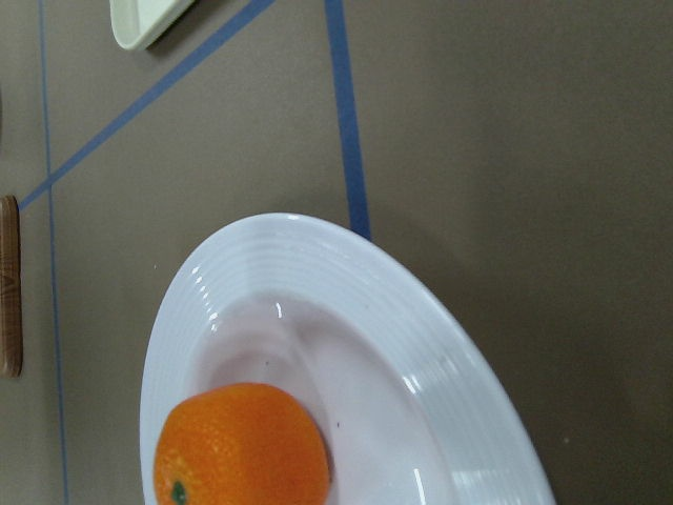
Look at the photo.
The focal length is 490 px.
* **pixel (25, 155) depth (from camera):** 0.546 meters.
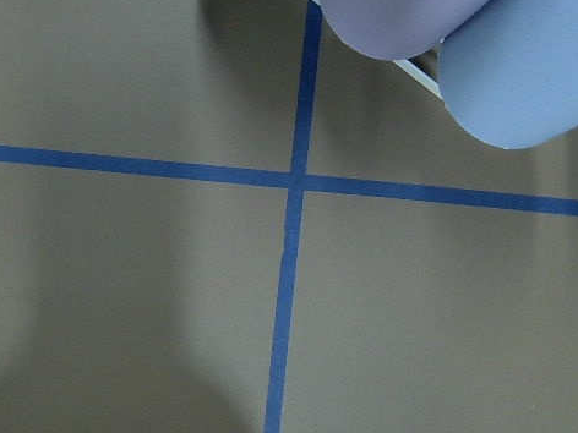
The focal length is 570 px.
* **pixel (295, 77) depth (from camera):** 0.353 meters.
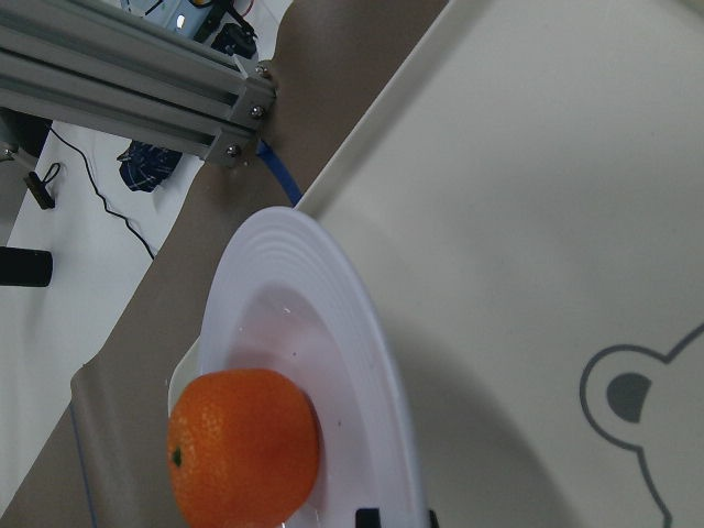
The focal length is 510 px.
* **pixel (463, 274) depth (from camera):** 0.226 meters.
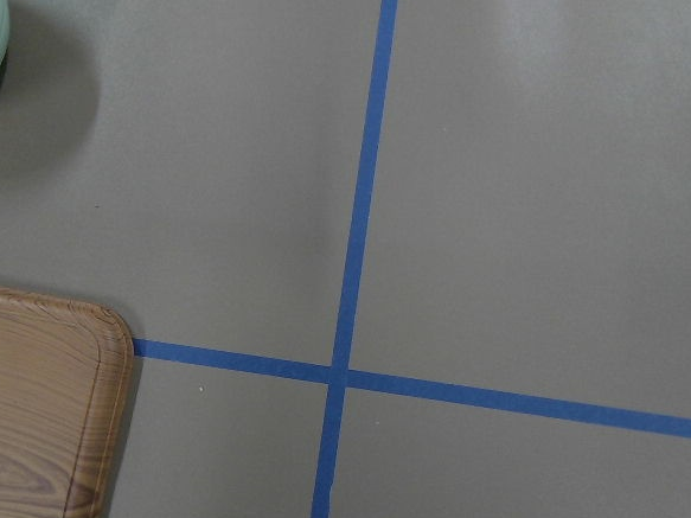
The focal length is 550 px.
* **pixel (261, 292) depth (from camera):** 0.326 meters.
